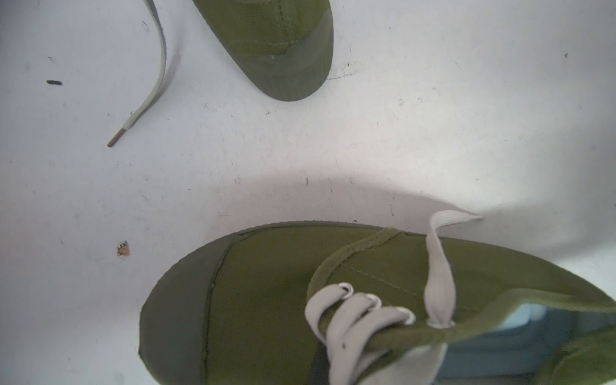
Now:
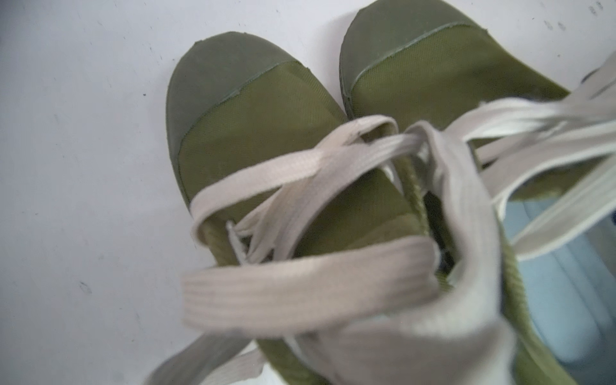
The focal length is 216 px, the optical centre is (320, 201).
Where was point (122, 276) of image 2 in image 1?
[170, 30]
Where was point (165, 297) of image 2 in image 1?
[197, 52]
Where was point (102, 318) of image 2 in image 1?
[152, 54]
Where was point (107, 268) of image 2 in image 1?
[161, 21]
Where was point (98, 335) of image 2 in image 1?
[148, 65]
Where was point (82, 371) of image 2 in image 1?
[135, 85]
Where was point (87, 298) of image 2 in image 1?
[144, 39]
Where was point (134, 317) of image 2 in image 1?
[174, 59]
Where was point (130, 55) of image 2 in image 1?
out of view
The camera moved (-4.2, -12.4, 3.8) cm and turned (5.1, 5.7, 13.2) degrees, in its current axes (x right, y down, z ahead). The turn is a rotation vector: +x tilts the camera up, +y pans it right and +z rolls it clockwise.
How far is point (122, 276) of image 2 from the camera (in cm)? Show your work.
Same point in image 1: (170, 30)
Lens distortion: small, but non-square pixels can throw off triangulation
Depth ≈ 13.1 cm
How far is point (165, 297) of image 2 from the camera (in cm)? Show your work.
Same point in image 1: (197, 52)
Lens distortion: small, but non-square pixels can throw off triangulation
Depth ≈ 13.1 cm
